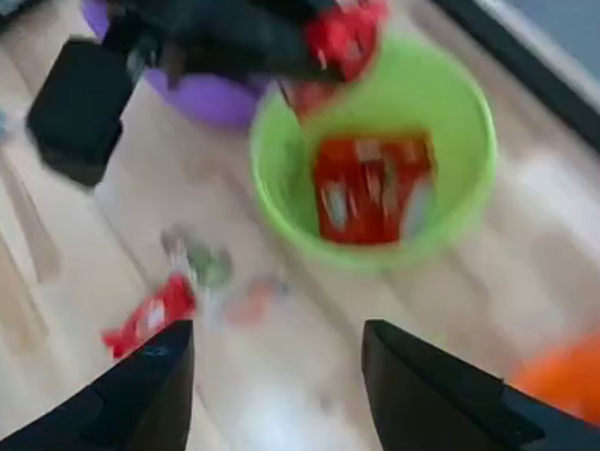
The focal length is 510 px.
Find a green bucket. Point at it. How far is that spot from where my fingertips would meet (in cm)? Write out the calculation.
Where the fingertips would meet: pixel (292, 350), depth ≈ 10.9 cm
Green bucket: pixel (418, 91), depth ≈ 34.8 cm
Ahead = object depth − fingertip depth = 34.8 − 10.9 = 23.9 cm
Right of the fingertips ≈ 11.0 cm
Down from the fingertips ≈ -13.5 cm
Total distance = √(ahead² + right² + down²) = √(23.9² + 11.0² + (-13.5)²) = 29.6 cm
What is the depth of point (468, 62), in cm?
42.8
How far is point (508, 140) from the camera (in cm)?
40.6
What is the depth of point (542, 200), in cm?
38.9
